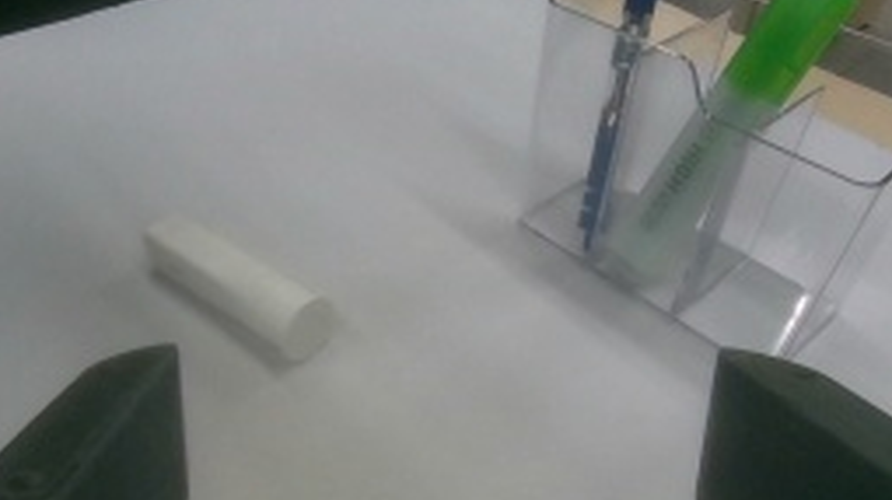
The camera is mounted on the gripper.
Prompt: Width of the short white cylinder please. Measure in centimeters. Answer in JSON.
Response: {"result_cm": 2.3}

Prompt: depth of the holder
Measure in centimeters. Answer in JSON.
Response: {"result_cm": 26.3}

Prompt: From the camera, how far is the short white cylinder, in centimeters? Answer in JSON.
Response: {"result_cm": 28.7}

